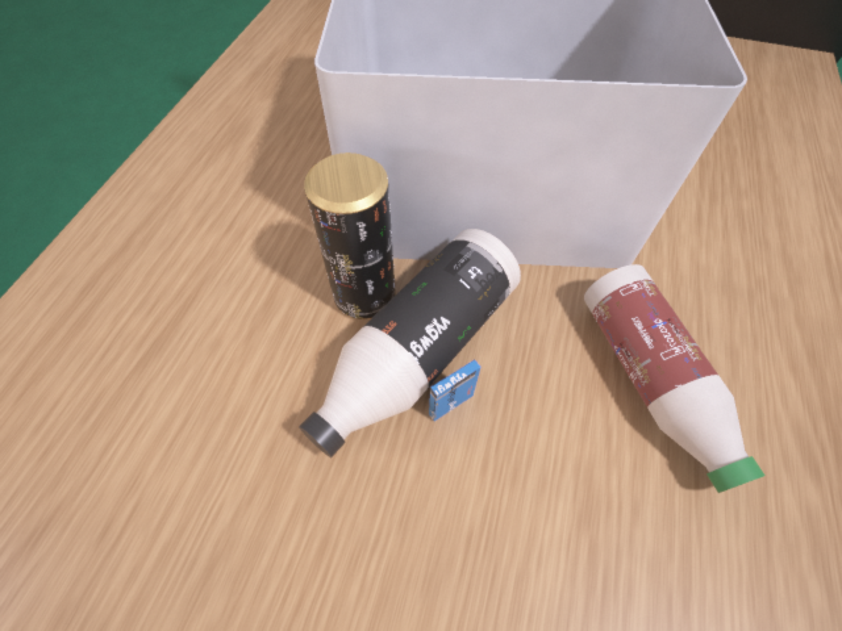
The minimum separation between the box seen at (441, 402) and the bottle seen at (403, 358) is 7 millimetres.
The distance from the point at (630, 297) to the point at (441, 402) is 162 millimetres.
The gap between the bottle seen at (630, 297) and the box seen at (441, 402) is 112 millimetres.
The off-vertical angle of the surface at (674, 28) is 0 degrees.
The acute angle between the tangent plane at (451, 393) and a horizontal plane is 89 degrees.
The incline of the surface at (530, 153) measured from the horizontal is 90 degrees.
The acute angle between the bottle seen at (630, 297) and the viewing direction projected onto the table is 18 degrees.
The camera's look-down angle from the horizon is 59 degrees.
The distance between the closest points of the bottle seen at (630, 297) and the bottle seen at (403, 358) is 54 millimetres.
